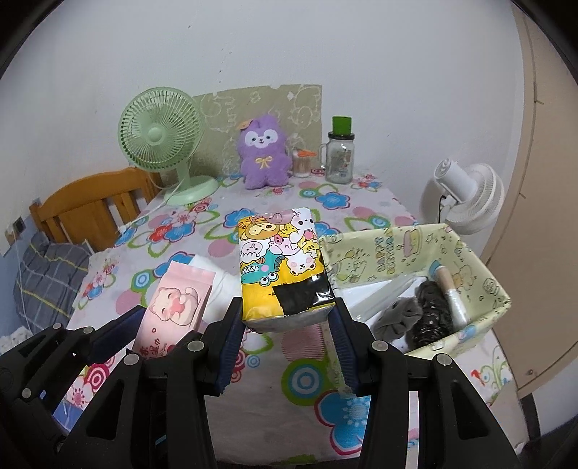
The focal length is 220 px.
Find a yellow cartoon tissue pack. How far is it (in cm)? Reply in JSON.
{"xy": [285, 289], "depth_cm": 11.6}
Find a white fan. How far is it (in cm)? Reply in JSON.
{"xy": [472, 202], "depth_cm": 55.3}
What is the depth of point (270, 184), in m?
0.594
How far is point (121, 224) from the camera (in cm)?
75.6
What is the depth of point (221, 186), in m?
0.627
